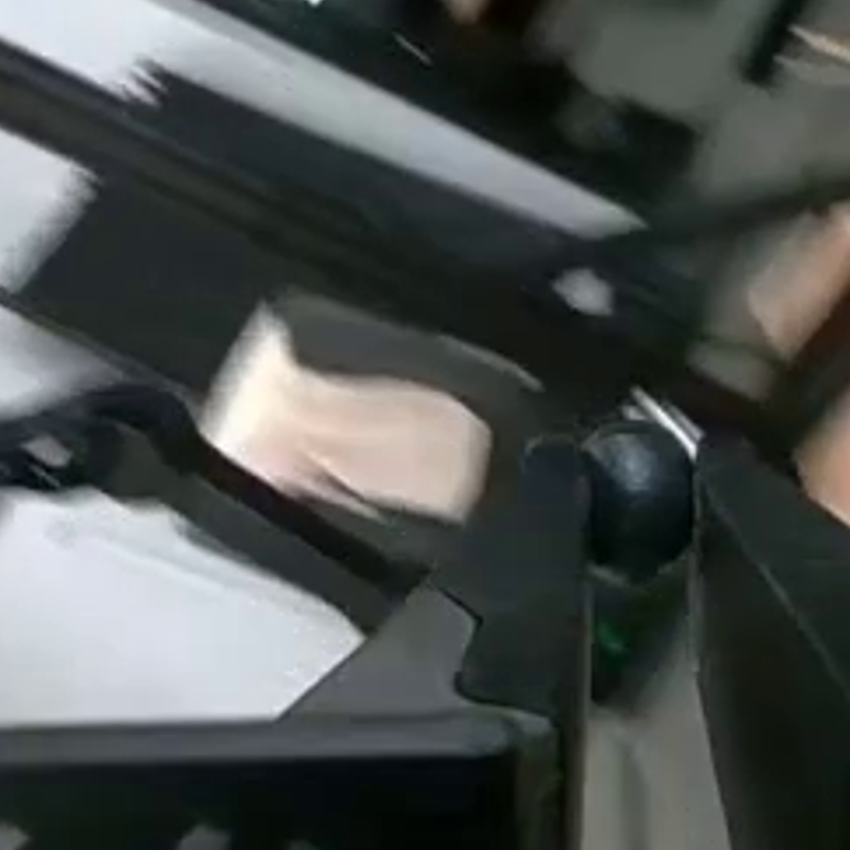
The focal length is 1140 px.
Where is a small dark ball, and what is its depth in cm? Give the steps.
Location: (631, 494)
Edge pixels: (634, 420), (646, 577)
Apparent span = sqrt((646 - 634)^2 + (577 - 420)^2) = 157 px
Actual span ≈ 1.4 cm
Distance from the camera = focal length * actual span / apparent span = 1140 * 1.4 / 157 = 10.2 cm
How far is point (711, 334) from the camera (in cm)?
76.1
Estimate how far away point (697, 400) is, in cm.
68.2
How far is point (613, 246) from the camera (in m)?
0.643
